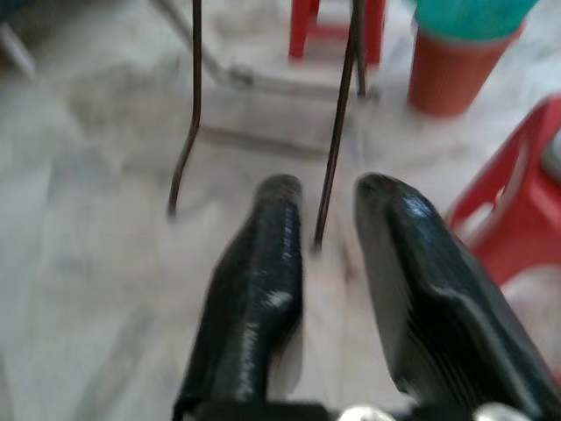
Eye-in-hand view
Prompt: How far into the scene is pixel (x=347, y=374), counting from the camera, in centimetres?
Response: 73 cm.

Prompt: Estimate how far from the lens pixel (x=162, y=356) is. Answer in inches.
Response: 30 in.

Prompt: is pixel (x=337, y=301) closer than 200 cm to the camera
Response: Yep.

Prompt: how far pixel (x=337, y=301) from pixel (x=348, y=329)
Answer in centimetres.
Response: 7 cm.

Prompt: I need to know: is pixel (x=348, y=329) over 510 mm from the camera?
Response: Yep.

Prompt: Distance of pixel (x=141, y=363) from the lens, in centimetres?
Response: 77 cm.

